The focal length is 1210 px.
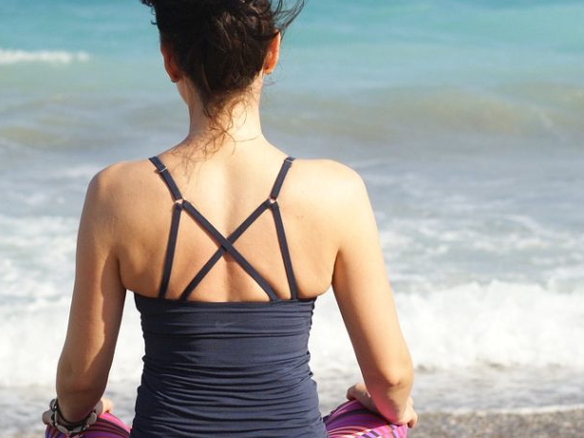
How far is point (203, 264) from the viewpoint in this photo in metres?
2.35

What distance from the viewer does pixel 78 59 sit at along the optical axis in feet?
56.3

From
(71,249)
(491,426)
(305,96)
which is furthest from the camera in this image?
(305,96)

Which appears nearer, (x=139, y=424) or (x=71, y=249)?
(x=139, y=424)

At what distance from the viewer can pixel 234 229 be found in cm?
236

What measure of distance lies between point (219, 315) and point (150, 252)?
19 centimetres

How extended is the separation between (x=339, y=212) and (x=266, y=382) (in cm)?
37

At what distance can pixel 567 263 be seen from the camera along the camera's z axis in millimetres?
7326

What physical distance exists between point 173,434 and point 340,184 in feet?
1.97

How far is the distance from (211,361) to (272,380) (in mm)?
129

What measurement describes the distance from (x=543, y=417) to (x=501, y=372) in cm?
69

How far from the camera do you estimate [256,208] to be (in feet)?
7.74

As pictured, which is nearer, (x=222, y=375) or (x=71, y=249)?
(x=222, y=375)

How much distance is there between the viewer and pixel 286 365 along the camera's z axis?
2.41 m

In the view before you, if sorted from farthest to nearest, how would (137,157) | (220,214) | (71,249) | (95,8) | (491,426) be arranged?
(95,8)
(137,157)
(71,249)
(491,426)
(220,214)

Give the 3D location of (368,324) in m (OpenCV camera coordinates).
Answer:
(0.16, 0.22, 2.54)

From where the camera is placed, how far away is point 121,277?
2.46 m

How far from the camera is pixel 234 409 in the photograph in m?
2.39

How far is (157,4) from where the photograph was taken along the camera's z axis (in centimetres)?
234

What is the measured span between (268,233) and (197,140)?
24cm

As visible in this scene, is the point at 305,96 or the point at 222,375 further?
the point at 305,96

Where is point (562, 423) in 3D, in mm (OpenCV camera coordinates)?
(1128, 852, 5055)

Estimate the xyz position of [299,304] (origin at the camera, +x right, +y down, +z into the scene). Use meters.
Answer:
(0.02, 0.17, 2.41)
